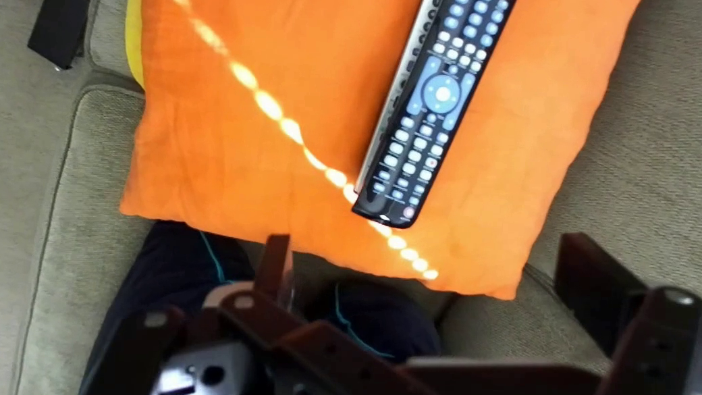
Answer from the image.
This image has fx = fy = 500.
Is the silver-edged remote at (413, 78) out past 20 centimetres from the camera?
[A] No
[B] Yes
B
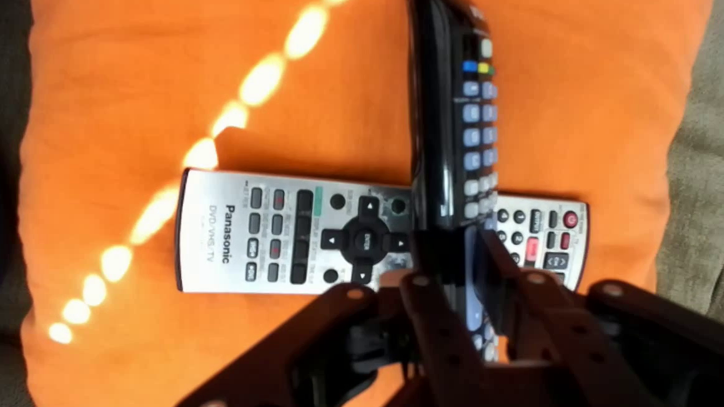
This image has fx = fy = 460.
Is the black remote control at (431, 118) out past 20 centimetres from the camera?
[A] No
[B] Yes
A
